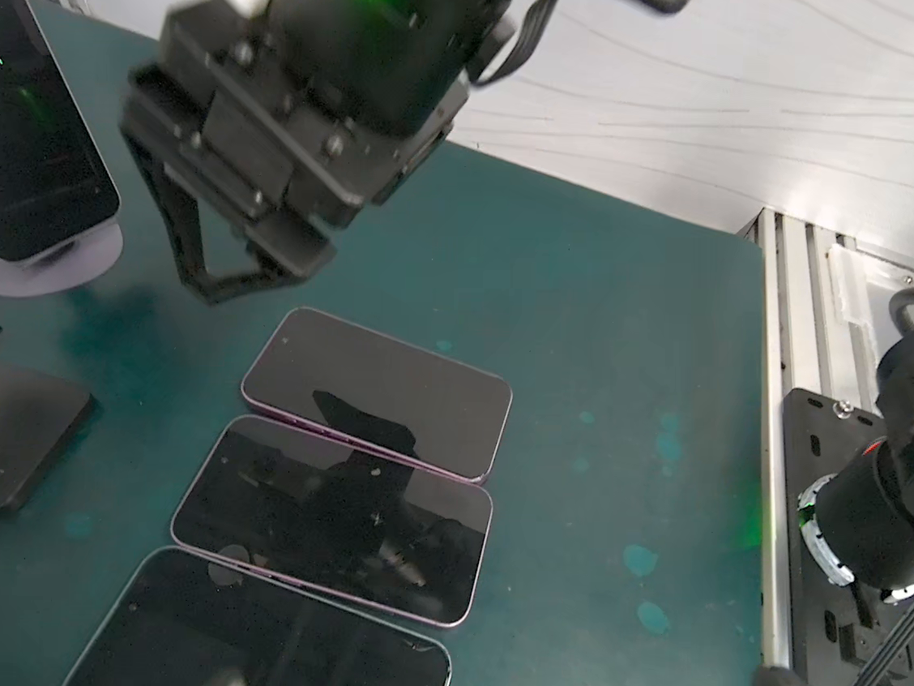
From the viewpoint of this photo, the dark phone at column 350, row 680 is 24 cm away.
Physically, the pink-edged phone at column 301, row 508 is about 15 cm in length.
The pink-edged phone at column 301, row 508 is roughly 7 cm across.
